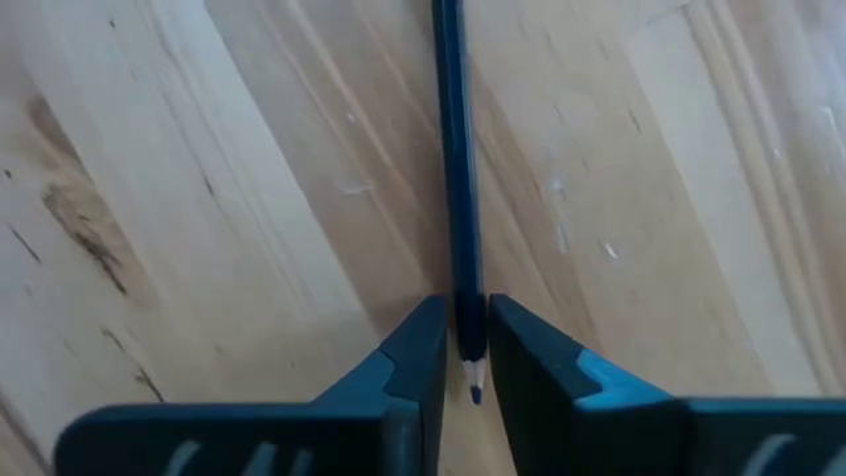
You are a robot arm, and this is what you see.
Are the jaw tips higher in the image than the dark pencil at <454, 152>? no
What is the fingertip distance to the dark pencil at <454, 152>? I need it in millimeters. about 40 mm
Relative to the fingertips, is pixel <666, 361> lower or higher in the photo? lower
